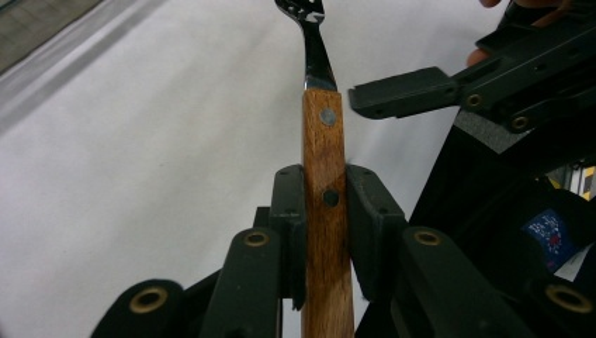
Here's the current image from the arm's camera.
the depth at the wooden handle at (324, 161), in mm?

The wooden handle at (324, 161) sits about 85 millimeters away.

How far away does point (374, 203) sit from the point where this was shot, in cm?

It's about 7.1 centimeters away.

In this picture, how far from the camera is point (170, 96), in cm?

About 18.7 centimeters.

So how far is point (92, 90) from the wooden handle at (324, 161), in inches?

My estimate is 6.4 inches.

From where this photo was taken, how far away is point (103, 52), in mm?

About 185 millimeters from the camera.

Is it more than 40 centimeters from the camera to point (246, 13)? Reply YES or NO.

NO.

